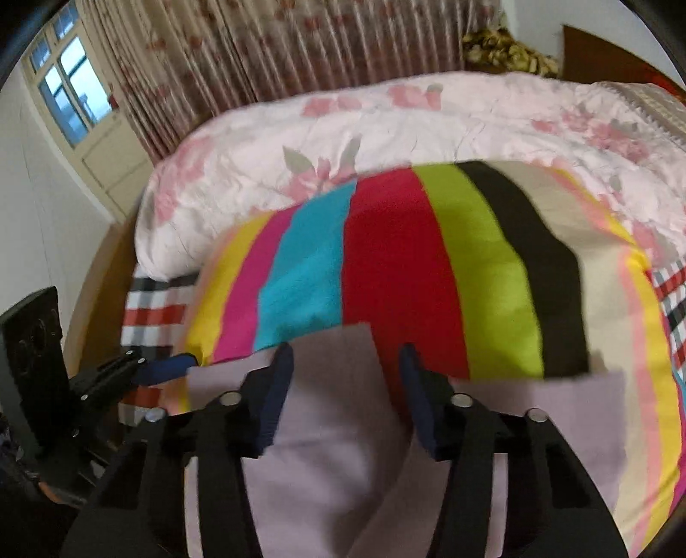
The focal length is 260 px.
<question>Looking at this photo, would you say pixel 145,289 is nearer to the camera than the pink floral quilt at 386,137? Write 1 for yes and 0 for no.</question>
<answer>0</answer>
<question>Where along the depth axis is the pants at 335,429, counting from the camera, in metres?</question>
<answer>0.12 m.</answer>
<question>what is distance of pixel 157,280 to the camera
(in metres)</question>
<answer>0.48 m.</answer>
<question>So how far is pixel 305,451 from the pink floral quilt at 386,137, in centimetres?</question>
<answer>41 cm.</answer>
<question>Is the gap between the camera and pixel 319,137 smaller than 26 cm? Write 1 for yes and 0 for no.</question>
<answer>0</answer>
